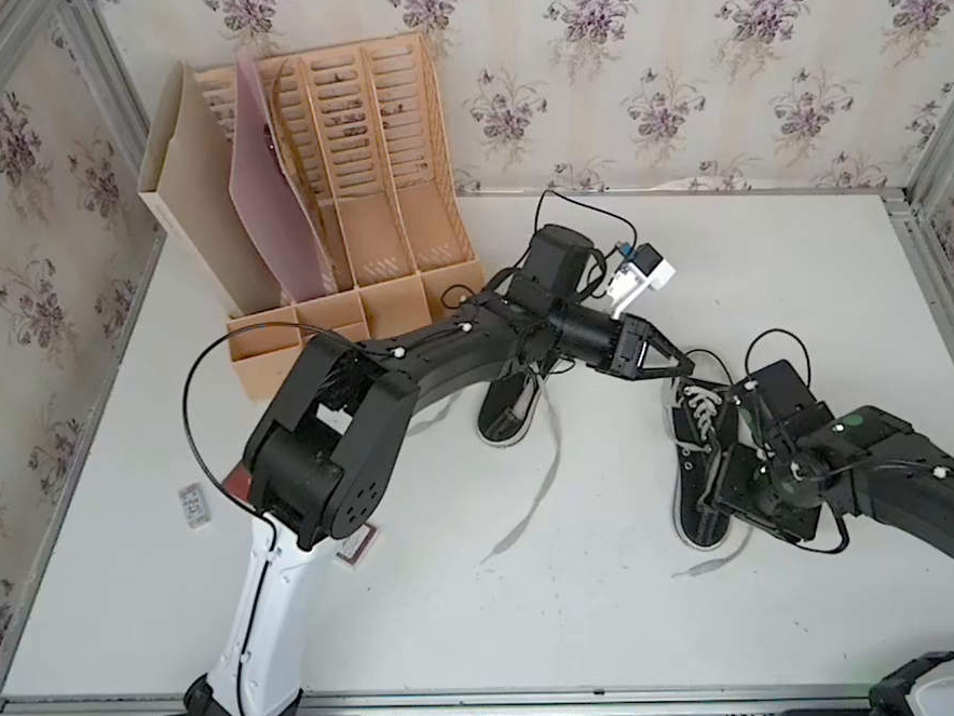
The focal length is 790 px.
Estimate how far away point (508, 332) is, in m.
0.726
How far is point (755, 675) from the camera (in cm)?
80.4
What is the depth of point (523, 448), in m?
0.957
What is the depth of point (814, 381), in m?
0.793
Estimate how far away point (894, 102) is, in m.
1.153
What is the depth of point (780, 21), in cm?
106.2
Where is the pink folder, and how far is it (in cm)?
(275, 211), 96.2 cm
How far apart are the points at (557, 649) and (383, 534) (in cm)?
22.6
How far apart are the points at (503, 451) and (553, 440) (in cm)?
6.2
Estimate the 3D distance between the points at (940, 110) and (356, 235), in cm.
89.0
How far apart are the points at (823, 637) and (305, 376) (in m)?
0.613
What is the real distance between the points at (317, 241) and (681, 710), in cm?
64.2
